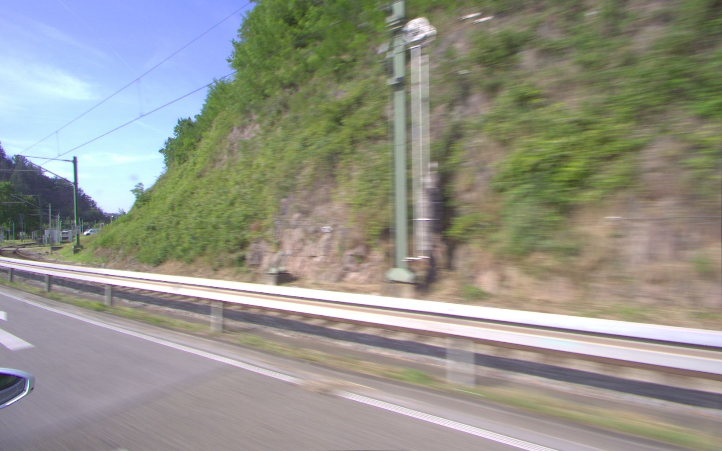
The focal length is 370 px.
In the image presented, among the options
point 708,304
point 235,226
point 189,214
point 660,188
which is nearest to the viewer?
point 708,304

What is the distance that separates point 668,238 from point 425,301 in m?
5.32

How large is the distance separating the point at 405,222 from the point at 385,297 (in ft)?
6.80

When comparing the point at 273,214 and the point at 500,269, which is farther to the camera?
the point at 273,214

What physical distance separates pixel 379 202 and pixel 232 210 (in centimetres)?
850

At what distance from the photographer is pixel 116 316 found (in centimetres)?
692

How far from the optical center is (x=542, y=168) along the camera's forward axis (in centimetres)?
872

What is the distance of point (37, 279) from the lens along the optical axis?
45.3 ft

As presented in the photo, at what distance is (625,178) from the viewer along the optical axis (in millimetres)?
8027

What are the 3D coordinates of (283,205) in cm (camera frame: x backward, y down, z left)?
(-1514, -106, 321)

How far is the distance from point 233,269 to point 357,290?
6.49m

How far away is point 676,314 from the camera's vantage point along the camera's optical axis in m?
7.07

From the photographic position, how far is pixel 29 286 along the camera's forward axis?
39.6 feet

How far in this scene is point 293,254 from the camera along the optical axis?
13.9m

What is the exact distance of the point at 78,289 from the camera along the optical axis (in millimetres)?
11253

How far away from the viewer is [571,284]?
27.4ft

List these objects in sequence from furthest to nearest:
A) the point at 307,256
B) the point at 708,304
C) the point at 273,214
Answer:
the point at 273,214 → the point at 307,256 → the point at 708,304

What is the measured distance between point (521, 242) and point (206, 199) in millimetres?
16588

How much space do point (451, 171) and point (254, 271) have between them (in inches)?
335

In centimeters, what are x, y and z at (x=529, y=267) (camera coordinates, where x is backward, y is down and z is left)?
(-878, 81, -399)

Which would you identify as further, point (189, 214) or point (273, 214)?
point (189, 214)

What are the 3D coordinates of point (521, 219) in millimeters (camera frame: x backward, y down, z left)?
(-8878, -300, -3833)
